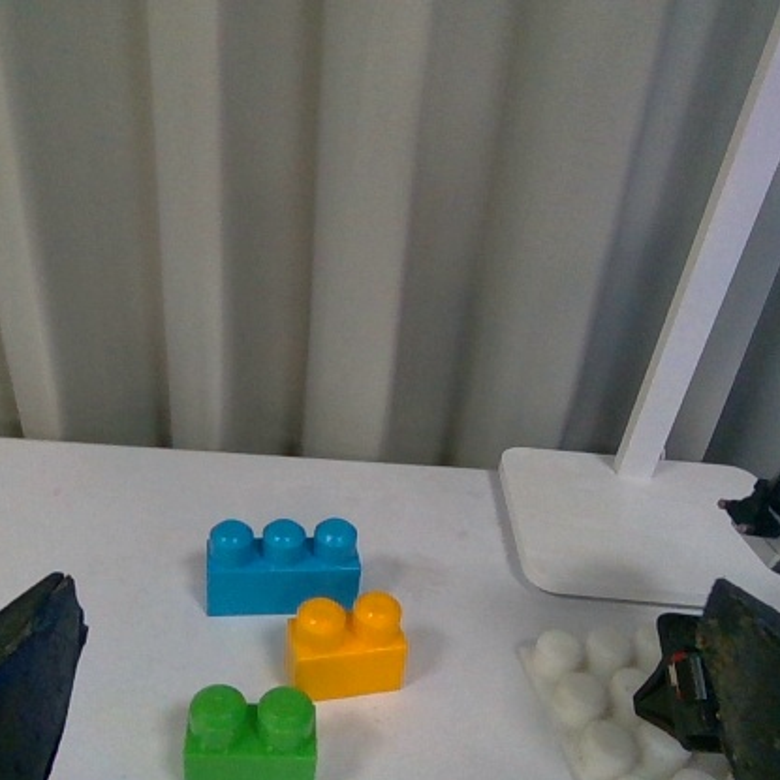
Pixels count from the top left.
I'd like to know the width of the yellow block.
a: 38mm b: 21mm c: 12mm d: 68mm

d

how far away is the upright post from the camera in this shot
a: 511mm b: 361mm

a

